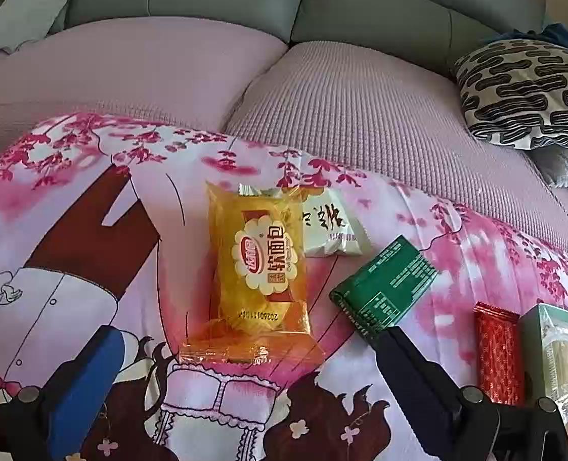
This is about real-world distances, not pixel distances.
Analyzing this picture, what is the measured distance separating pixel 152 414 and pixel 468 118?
536 millimetres

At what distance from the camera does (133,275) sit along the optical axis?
0.170m

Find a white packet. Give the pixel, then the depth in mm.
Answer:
(330, 228), 215 mm

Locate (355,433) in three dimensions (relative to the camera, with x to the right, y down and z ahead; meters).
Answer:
(0.043, 0.111, 0.143)

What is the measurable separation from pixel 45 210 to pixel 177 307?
0.443 feet

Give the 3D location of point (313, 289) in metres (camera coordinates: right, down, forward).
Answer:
(0.020, 0.039, 0.204)

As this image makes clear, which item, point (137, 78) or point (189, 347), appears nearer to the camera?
point (189, 347)

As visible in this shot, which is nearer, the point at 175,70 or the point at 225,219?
the point at 225,219

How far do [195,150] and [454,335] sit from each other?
0.267 metres

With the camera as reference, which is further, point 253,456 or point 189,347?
point 189,347

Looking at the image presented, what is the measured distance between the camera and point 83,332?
13.9cm

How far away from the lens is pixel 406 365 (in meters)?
0.088

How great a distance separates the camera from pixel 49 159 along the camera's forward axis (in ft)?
0.733

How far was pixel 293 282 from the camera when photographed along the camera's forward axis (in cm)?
15.5

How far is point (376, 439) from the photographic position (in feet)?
0.465

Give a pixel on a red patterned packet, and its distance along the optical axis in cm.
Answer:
[498, 359], 17.5 cm

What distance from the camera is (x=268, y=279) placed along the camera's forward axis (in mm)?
155

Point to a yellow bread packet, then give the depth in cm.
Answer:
(260,277), 15.3 cm

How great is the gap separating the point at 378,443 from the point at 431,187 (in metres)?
0.268

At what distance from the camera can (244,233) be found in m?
0.161

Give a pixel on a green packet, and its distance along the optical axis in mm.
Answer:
(383, 288), 186 mm
